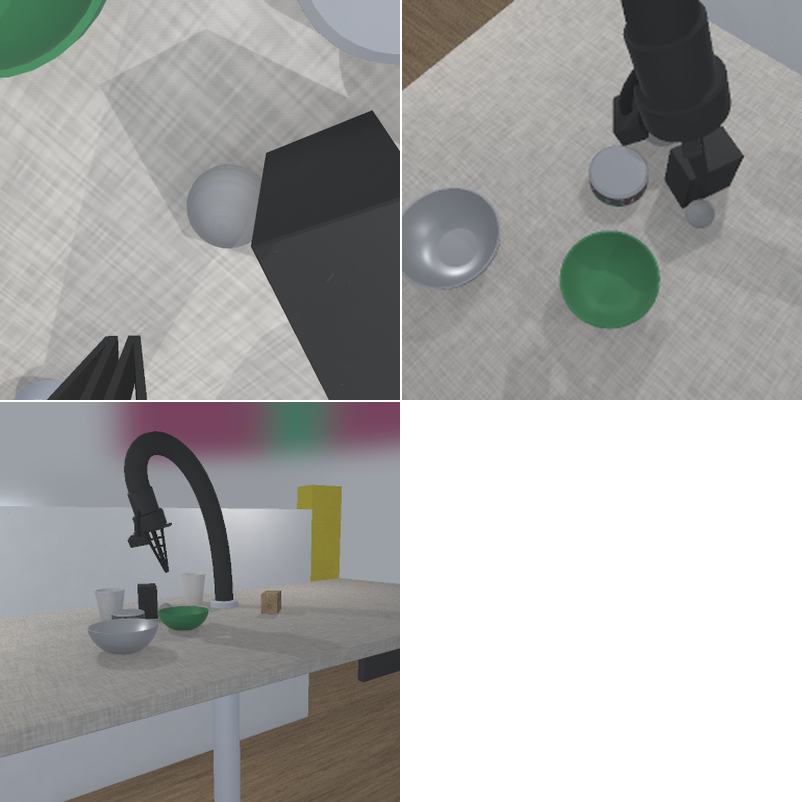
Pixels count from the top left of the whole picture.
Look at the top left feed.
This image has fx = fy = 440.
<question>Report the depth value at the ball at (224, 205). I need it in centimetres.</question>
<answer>18.9</answer>
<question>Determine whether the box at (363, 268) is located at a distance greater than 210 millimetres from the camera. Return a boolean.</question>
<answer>false</answer>
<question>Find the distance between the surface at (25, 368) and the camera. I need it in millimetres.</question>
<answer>317</answer>
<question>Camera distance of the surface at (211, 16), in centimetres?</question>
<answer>19.3</answer>
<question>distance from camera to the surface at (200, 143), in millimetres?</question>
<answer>219</answer>
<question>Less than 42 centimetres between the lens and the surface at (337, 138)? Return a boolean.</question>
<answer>true</answer>
